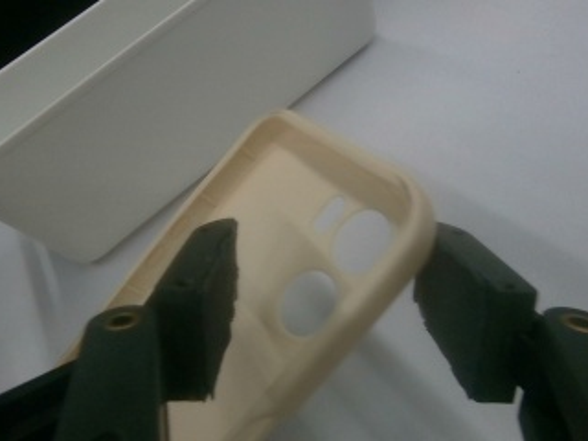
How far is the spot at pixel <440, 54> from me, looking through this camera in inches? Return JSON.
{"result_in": 10.1}
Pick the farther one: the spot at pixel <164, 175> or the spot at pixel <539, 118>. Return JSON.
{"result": "spot at pixel <164, 175>"}
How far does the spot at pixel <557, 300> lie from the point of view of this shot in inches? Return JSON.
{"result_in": 6.0}
